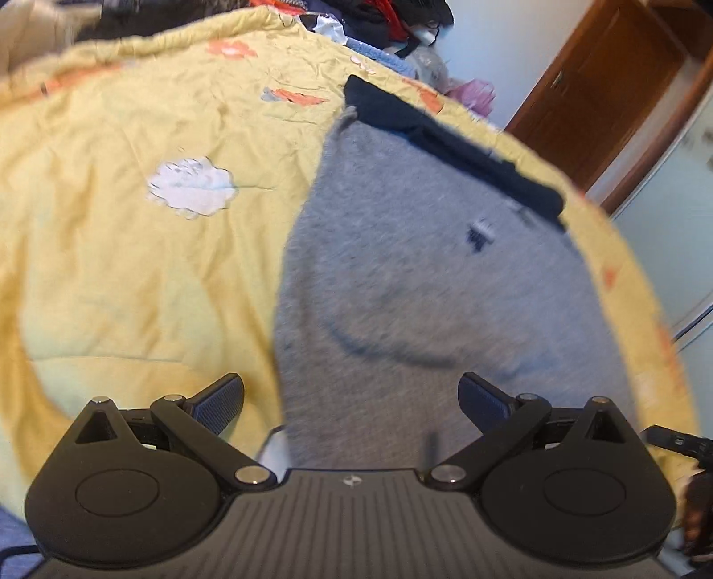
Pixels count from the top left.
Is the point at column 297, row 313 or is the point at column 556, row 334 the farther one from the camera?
point at column 556, row 334
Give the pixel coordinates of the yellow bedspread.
column 111, row 232
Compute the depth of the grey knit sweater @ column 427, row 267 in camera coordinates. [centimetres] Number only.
25.2
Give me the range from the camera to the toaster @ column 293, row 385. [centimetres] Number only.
no toaster visible
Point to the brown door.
column 592, row 89
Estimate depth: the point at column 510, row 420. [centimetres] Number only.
7.8
